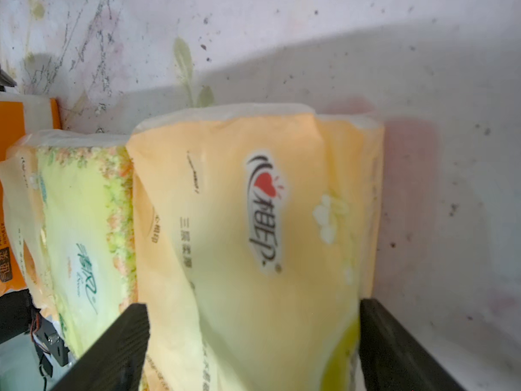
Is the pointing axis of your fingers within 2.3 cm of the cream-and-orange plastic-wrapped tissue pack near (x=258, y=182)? No
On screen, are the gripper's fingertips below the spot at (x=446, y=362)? No
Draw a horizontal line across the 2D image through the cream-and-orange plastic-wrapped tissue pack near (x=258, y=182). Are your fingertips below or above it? Below
